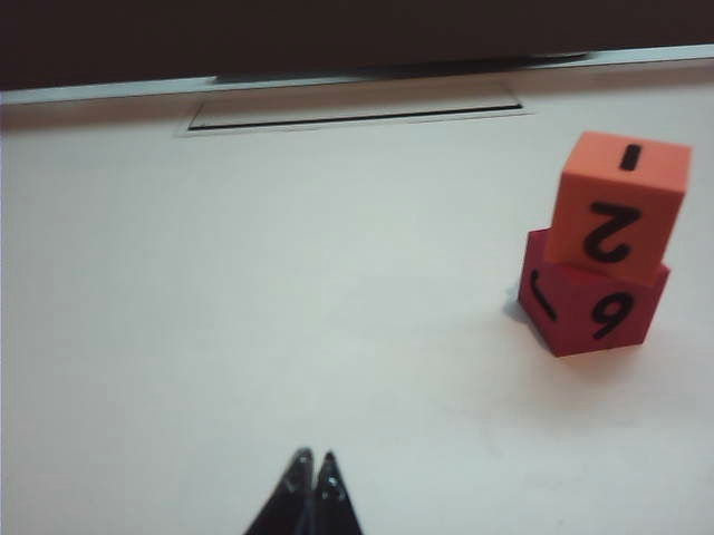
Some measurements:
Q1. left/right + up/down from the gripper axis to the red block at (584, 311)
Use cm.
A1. right by 11.8 / down by 6.4

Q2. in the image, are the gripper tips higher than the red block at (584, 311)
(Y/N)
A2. N

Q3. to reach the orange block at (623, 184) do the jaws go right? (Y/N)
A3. Y

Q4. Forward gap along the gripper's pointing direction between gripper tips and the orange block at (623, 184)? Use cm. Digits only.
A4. 14.8

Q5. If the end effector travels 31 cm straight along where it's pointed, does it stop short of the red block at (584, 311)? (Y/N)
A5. N

